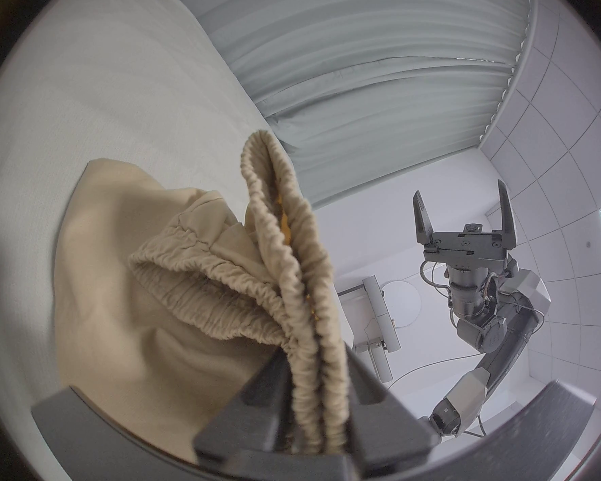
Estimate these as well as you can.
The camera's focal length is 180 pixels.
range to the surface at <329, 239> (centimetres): 209
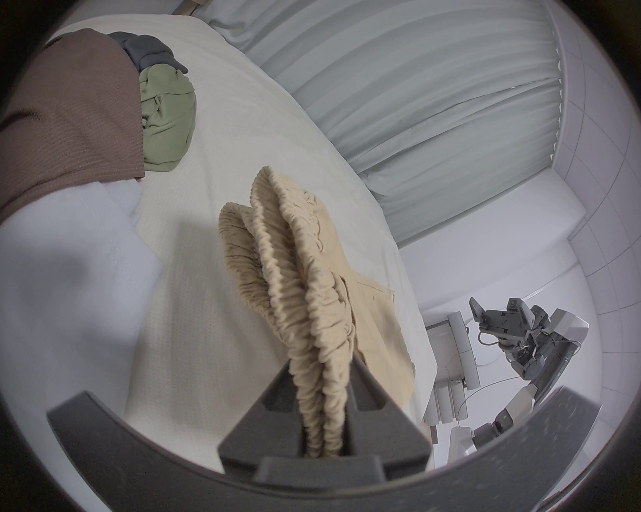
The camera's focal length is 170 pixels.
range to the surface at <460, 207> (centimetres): 162
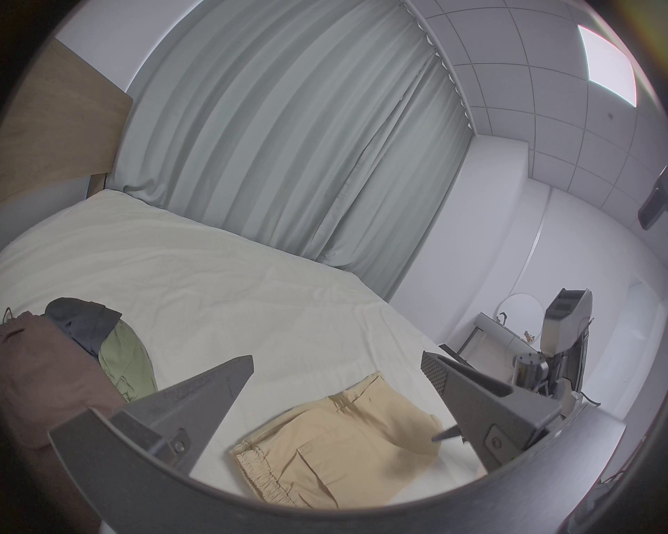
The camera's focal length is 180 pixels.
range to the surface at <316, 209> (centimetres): 130
